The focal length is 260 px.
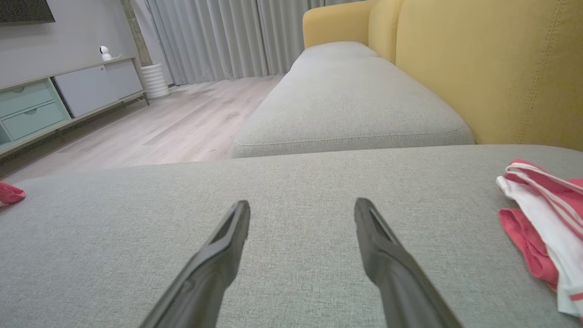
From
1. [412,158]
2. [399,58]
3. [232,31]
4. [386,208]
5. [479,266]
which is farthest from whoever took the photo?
[232,31]

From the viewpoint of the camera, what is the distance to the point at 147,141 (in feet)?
5.836

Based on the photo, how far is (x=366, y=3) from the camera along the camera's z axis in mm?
2416

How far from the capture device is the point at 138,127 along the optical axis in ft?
7.000

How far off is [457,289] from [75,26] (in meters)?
3.308

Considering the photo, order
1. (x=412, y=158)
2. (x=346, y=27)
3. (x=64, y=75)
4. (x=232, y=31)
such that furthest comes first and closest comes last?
1. (x=232, y=31)
2. (x=346, y=27)
3. (x=64, y=75)
4. (x=412, y=158)

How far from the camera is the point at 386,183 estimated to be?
294 millimetres

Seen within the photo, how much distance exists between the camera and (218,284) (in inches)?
2.90

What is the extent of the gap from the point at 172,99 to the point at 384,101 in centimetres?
284.7

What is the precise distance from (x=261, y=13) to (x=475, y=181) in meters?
3.593

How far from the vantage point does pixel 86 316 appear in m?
0.189

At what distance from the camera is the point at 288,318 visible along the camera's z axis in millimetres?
167

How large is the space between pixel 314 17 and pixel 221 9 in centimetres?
145.9

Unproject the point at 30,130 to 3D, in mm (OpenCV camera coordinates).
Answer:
(-1741, -227, 1734)

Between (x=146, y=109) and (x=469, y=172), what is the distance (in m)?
2.960

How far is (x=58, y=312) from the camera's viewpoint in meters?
0.195

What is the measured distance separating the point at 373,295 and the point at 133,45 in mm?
3683

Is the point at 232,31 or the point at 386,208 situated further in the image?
the point at 232,31

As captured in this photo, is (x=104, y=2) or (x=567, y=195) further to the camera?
(x=104, y=2)

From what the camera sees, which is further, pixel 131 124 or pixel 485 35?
pixel 131 124

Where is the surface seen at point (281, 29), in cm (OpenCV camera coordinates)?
(-12.1, -165.9, 336.4)

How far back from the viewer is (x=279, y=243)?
226 millimetres

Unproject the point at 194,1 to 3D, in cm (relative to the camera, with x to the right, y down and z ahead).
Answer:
(-118.7, -198.0, 335.0)
